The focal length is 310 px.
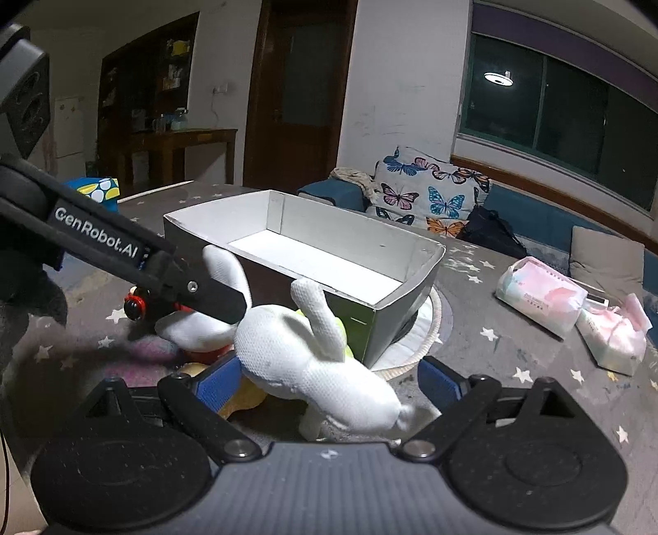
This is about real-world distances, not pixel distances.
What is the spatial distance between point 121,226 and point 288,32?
286.9cm

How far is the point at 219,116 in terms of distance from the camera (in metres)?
2.32

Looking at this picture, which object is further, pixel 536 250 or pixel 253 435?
pixel 536 250

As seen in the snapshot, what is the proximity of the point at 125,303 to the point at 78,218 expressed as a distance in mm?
171

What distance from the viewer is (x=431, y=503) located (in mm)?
40

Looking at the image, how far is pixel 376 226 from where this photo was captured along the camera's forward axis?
1.253ft

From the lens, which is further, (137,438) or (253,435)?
(253,435)

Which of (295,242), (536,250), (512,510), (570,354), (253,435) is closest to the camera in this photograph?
(512,510)

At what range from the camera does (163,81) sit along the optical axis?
2472mm

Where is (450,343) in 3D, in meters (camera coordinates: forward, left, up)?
(0.293, -0.126, -0.059)

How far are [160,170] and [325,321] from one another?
402.4cm

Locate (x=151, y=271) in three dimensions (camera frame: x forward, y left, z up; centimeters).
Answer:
(10.3, 6.7, 0.5)

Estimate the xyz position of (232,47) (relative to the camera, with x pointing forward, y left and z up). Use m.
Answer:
(1.992, 0.835, 2.082)

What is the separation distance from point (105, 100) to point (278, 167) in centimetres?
314.4

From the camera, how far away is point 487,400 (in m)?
0.07

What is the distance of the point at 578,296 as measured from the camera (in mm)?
297

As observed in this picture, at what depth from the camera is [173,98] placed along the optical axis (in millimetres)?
2527

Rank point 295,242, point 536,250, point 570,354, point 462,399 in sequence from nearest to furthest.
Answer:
point 462,399
point 570,354
point 295,242
point 536,250

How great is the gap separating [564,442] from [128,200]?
2.720ft

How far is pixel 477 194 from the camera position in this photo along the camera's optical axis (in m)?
1.52

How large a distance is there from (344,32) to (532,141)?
175.5 centimetres

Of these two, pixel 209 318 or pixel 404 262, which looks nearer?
pixel 209 318

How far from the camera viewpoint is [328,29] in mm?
1818
